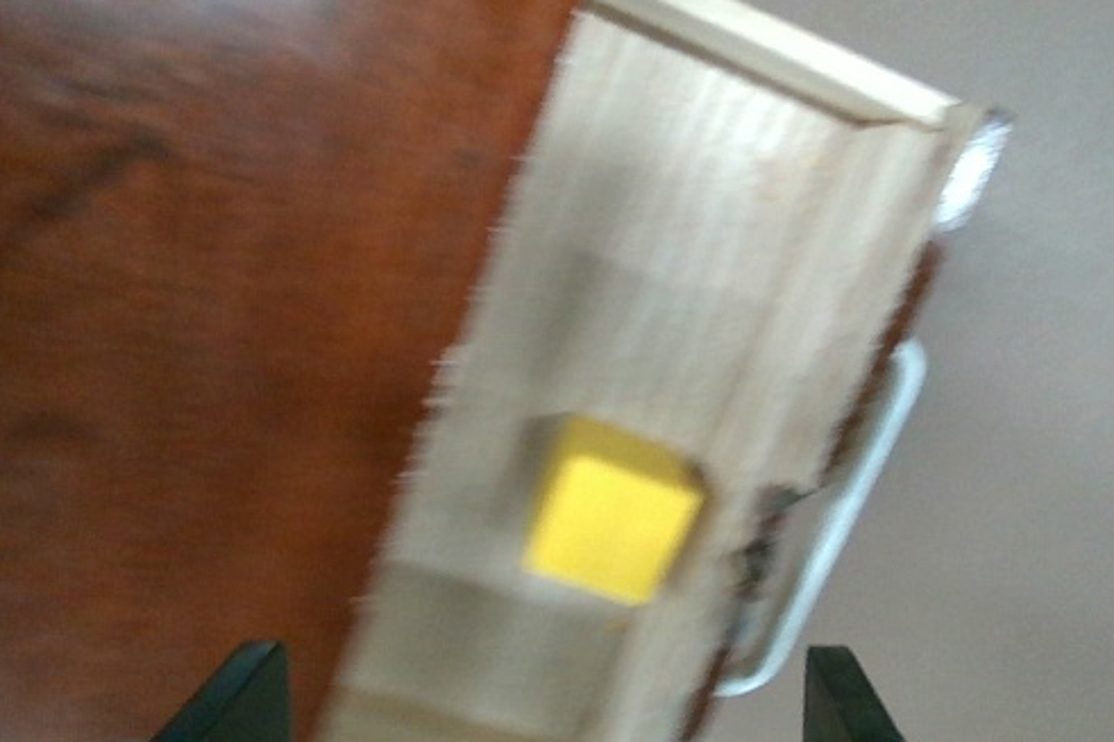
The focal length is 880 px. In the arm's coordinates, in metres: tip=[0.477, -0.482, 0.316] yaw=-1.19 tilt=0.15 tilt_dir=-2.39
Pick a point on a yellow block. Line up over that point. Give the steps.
Yellow block: pixel (622, 498)
Spot straight below the gripper: (548, 405)
Gap right in the picture ≈ 0.026 m
Gap up in the picture ≈ -0.021 m
Picture right, in the arm's axes = (cos(yaw), sin(yaw)) = (cos(-1.19), sin(-1.19)) = (0.372, -0.928)
Picture up, in the arm's axes = (-sin(yaw), cos(yaw)) = (0.928, 0.372)
Move = gap right × picture right + gap up × picture up = 0.026 × (0.372, -0.928) + (-0.021) × (0.928, 0.372) = (-0.010, -0.032) m
Target = tip + move = (0.477, -0.482) + (-0.010, -0.032) = (0.467, -0.514) m
Length of the move = √((-0.010)² + (-0.032)²) = 0.034 m
Lined up before the move (within 0.02 m)? 0.034 ≥ 0.02, so no
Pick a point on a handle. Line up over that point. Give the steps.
Handle: pixel (845, 495)
Spot straight below the gripper: (548, 405)
Gap right in the picture ≈ 0.104 m
Gap up in the picture ≈ -0.021 m
Picture right, in the arm's axes = (cos(yaw), sin(yaw)) = (cos(-1.19), sin(-1.19)) = (0.372, -0.928)
Picture up, in the arm's axes = (-sin(yaw), cos(yaw)) = (0.928, 0.372)
Move = gap right × picture right + gap up × picture up = 0.104 × (0.372, -0.928) + (-0.021) × (0.928, 0.372) = (0.019, -0.104) m
Target = tip + move = (0.477, -0.482) + (0.019, -0.104) = (0.496, -0.586) m
Length of the move = √(0.019² + (-0.104)²) = 0.106 m
Lined up before the move (within 0.02 m)? 0.106 ≥ 0.02, so no
